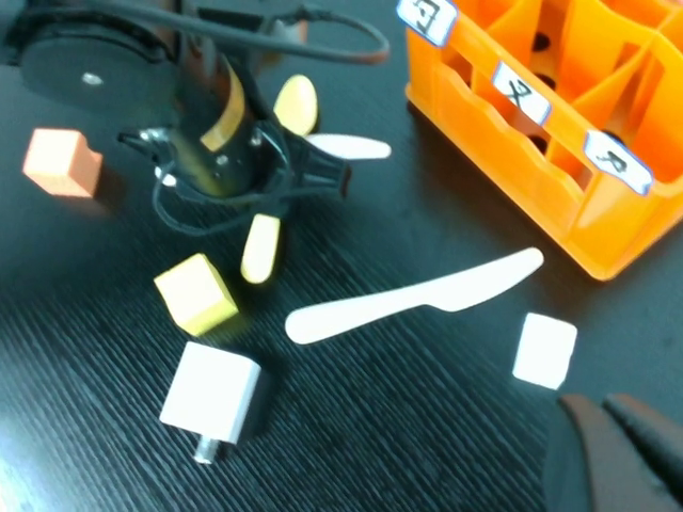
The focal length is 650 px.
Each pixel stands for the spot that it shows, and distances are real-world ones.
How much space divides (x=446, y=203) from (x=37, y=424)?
1.014ft

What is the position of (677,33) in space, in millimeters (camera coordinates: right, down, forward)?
(189, -133, 365)

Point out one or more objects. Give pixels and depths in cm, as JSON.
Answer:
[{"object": "white cube", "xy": [544, 348], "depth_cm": 39.9}]

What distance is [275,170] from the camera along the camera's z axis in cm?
39.4

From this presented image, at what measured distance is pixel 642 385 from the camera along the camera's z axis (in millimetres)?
391

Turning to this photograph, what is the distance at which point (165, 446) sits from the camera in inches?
16.17

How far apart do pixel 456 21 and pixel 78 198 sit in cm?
30.2

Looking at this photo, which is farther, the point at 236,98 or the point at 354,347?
the point at 354,347

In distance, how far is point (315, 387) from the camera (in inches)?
16.23

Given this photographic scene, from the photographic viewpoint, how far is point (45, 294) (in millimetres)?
460

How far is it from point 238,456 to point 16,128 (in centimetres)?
31.7

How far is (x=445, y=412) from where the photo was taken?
0.345 feet

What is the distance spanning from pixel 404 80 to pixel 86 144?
24.1cm

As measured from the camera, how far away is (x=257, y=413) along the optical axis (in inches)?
16.18

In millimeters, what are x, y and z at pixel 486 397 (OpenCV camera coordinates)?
(90, 78, 398)

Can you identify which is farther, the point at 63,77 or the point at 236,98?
the point at 236,98

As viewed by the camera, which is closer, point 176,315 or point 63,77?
point 63,77

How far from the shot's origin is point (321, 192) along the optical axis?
0.407m
